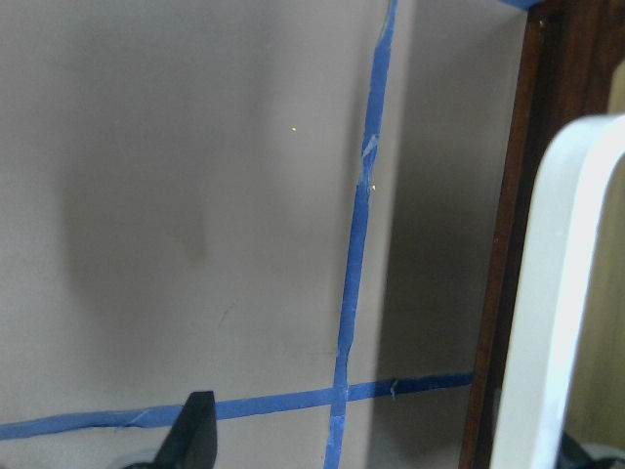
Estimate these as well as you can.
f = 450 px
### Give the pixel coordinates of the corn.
I can't see the corn here.

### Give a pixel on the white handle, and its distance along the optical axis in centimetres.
551,292, 14.2 centimeters

